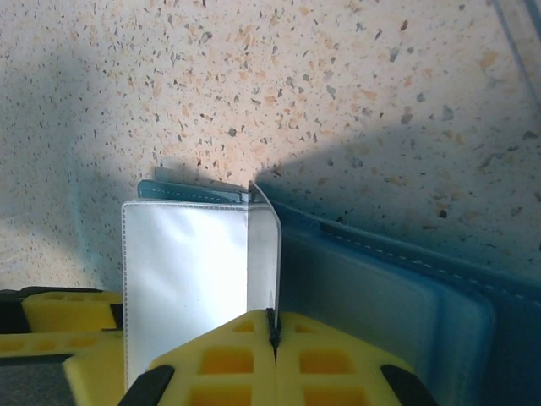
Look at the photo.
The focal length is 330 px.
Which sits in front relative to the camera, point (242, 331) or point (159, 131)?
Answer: Point (242, 331)
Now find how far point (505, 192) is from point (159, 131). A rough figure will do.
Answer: 133 mm
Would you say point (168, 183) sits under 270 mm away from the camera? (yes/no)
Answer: Yes
